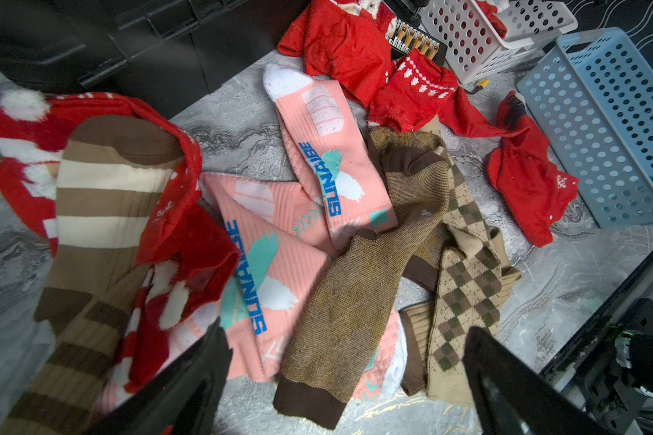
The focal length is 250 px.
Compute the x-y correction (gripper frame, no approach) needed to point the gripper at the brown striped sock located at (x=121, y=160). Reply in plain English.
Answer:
The sideways and vertical offset from the gripper's axis to the brown striped sock located at (x=121, y=160) is 182 millimeters to the left and 27 millimeters up.
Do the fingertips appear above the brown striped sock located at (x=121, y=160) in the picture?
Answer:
No.
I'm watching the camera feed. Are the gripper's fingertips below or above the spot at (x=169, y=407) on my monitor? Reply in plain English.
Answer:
In the picture, the gripper's fingertips are above the spot at (x=169, y=407).
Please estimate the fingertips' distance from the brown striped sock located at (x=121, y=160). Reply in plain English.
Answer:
Measured at the fingertips, my distance to the brown striped sock located at (x=121, y=160) is 225 millimeters.
